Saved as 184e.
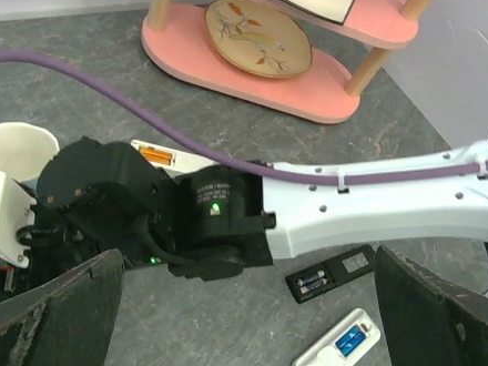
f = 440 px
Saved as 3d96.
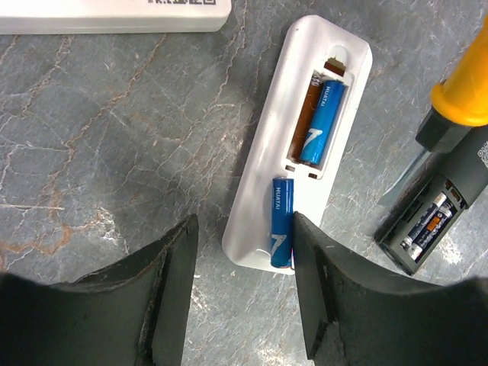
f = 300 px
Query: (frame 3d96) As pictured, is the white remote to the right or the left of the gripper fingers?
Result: left
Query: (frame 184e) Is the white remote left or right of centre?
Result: right
